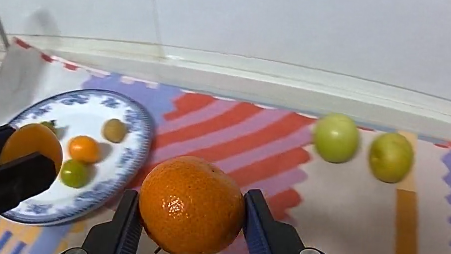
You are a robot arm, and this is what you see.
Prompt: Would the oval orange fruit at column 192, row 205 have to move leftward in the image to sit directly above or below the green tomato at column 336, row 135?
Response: No.

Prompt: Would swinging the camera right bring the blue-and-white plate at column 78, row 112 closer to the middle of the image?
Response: No.

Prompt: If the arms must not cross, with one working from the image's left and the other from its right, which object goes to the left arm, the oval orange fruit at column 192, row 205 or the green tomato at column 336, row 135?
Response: The oval orange fruit.

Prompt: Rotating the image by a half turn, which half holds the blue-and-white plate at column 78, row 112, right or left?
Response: Right.

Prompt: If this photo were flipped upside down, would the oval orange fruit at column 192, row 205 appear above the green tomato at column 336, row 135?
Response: Yes.

